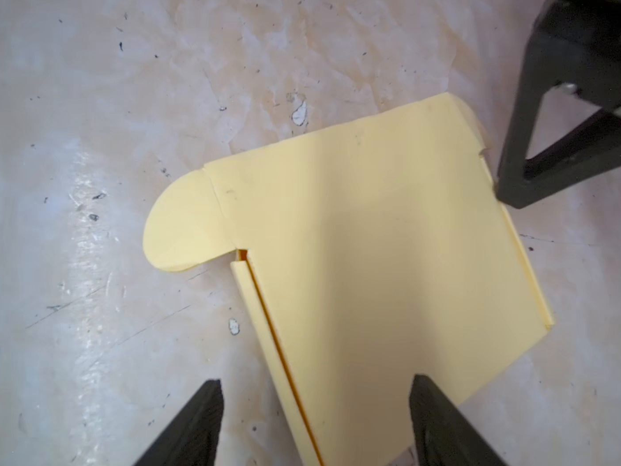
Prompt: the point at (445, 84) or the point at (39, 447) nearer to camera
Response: The point at (39, 447)

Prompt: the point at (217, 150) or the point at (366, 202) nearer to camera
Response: The point at (366, 202)

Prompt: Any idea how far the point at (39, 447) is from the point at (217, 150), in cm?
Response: About 15.0 centimetres

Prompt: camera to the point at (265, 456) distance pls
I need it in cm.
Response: About 15.3 centimetres

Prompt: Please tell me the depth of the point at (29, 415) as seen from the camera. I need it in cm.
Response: About 13.0 centimetres

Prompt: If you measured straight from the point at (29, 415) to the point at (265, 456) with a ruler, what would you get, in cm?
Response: About 10.6 centimetres

